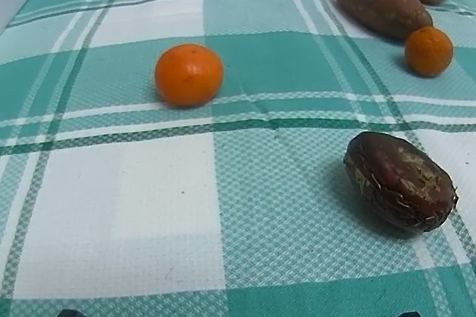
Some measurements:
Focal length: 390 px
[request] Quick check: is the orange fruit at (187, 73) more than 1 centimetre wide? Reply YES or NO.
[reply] YES
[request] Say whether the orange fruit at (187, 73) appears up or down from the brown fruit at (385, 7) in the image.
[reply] down
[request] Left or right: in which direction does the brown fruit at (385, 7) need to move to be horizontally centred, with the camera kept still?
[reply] left
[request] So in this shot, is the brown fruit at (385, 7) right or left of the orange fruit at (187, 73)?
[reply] right
